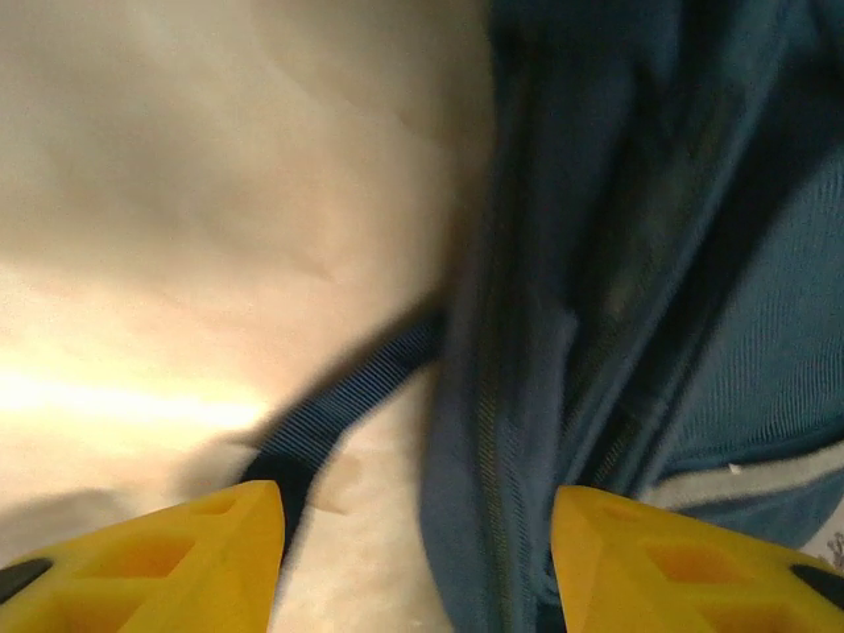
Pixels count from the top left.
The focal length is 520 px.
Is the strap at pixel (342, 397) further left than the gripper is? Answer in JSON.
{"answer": true}
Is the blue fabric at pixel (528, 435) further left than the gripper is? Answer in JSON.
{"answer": false}
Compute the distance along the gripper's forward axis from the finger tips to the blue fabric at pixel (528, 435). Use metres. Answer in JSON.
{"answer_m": 0.037}
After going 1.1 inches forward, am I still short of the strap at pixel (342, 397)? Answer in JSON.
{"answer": true}
